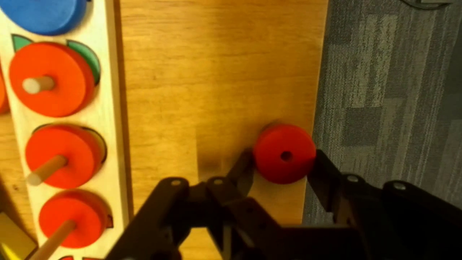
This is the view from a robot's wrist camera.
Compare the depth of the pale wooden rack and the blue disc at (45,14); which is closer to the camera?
blue disc
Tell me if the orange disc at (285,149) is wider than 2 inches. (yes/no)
no
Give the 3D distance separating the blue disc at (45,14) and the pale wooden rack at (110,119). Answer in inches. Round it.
2
